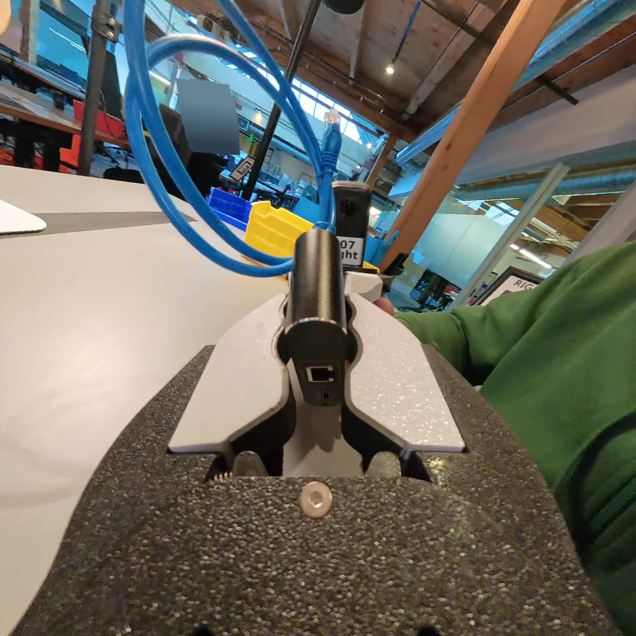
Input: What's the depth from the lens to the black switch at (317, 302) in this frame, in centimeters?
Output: 9 centimeters
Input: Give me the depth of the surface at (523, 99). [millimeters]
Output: 3323 millimeters
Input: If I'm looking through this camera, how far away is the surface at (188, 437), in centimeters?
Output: 6 centimeters
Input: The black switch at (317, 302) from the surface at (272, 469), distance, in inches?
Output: 6 inches
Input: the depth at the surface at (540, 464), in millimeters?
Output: 271 millimeters
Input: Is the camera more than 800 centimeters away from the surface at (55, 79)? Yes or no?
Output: no
